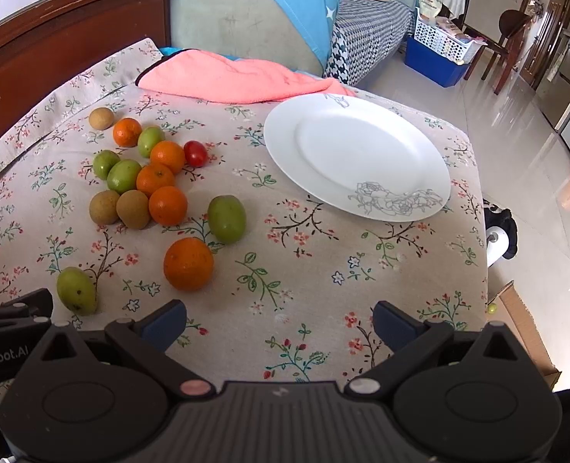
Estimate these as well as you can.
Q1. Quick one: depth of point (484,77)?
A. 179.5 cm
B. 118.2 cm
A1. A

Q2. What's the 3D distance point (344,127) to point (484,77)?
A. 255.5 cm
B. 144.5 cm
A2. A

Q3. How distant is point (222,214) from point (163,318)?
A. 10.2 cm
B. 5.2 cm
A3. A

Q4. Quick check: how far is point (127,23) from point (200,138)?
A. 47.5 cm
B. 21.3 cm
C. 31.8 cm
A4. C

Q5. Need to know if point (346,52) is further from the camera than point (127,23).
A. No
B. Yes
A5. B

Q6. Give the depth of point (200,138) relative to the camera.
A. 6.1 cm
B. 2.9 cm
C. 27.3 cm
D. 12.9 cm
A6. C

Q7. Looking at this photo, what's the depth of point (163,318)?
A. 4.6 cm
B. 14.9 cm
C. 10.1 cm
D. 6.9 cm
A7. C

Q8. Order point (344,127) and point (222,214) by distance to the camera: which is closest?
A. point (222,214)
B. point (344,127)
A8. A

